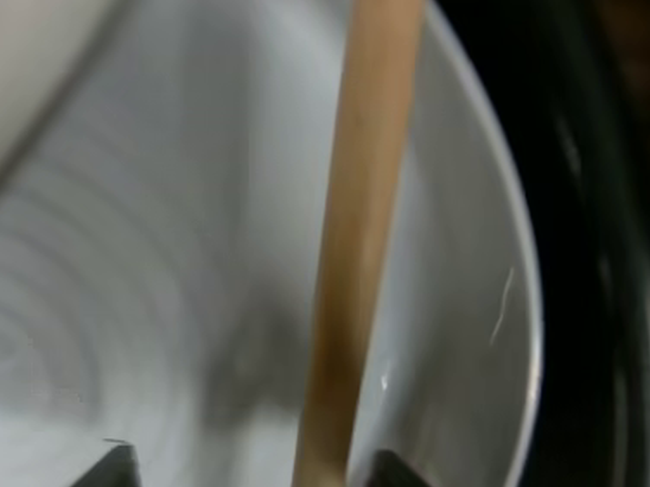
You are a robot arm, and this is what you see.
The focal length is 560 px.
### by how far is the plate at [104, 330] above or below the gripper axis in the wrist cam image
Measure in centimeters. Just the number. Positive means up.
1.7

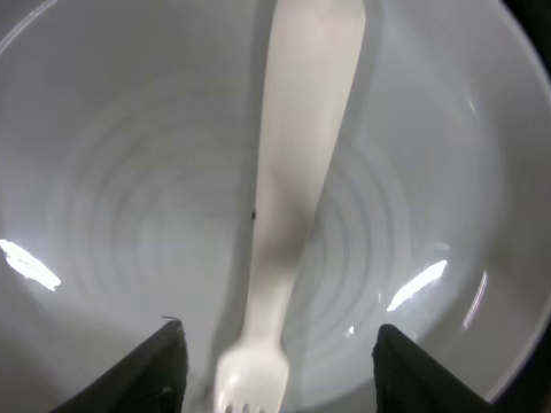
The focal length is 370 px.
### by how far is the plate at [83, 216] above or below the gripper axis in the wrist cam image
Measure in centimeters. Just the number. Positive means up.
1.9

